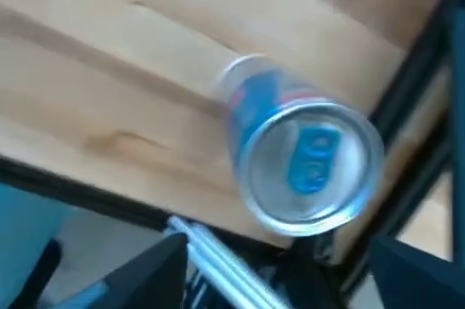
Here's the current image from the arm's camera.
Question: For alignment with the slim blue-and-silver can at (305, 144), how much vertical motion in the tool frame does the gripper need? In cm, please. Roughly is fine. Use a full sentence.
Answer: For the arm to point straight at the slim blue-and-silver can at (305, 144), its up/down shift in the gripper's own frame is 3 centimeters up.

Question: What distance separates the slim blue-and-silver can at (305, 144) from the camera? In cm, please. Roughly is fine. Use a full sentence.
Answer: The range from the camera to the slim blue-and-silver can at (305, 144) is 12 centimeters.

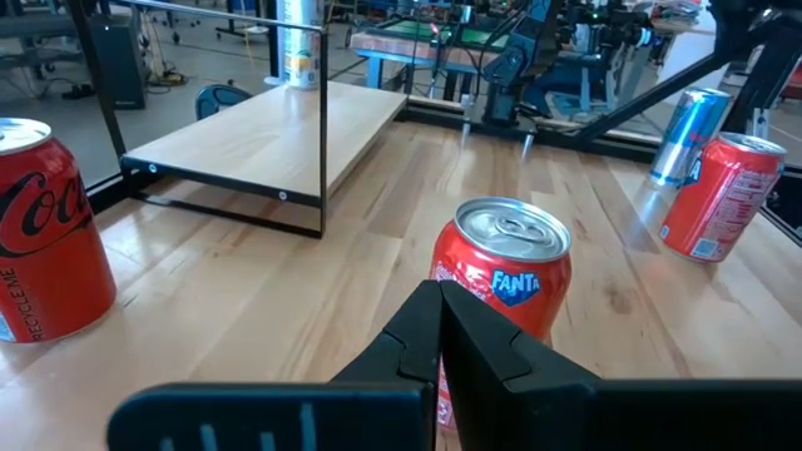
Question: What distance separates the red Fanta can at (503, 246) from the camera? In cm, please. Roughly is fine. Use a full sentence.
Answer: The range from the camera to the red Fanta can at (503, 246) is 17 centimeters.

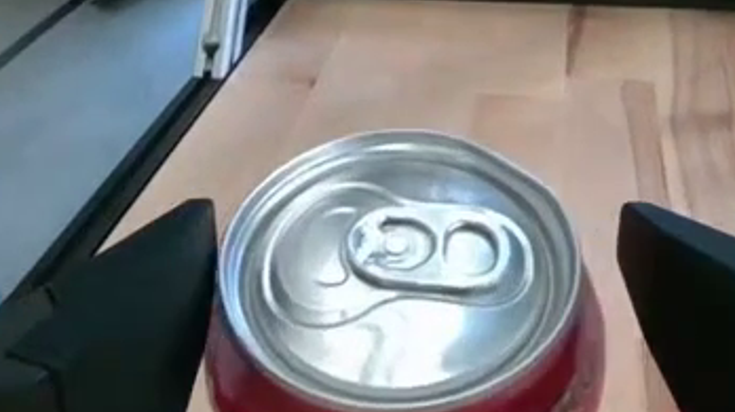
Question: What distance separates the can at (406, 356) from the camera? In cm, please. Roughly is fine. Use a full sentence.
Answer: The range from the camera to the can at (406, 356) is 9 centimeters.

